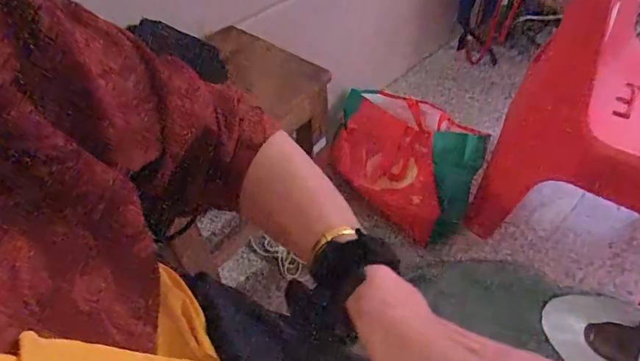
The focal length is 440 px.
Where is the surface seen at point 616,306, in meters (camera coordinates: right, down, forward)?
(0.526, 0.224, 0.776)

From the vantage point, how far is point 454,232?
0.95 m

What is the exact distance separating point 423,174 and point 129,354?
812mm

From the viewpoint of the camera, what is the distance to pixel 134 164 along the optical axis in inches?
11.40

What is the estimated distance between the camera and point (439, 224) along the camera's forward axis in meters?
0.97

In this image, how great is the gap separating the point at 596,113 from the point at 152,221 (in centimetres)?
104.4

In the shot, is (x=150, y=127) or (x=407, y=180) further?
(x=407, y=180)

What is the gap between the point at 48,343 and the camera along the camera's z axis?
20.8 cm

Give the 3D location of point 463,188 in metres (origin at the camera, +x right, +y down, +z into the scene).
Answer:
(0.306, 0.018, 0.930)

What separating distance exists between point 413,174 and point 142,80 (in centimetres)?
77.0

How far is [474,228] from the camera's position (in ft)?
3.03

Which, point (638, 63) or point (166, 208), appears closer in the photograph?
point (166, 208)

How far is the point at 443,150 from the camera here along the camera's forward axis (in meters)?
0.94

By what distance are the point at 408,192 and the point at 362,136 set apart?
17.9 cm

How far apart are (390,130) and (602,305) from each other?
543 mm

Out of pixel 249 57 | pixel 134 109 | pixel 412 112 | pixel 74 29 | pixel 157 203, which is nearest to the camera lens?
pixel 74 29

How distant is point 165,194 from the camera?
30.8 centimetres

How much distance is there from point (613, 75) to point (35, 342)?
1.04 meters

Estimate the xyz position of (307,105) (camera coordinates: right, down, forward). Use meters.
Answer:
(-0.019, -0.115, 0.672)

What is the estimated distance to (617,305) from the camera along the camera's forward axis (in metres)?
0.78

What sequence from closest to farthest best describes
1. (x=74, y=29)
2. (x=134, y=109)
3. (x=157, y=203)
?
(x=74, y=29), (x=134, y=109), (x=157, y=203)

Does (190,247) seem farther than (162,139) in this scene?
Yes

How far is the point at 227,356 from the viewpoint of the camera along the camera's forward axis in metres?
0.35
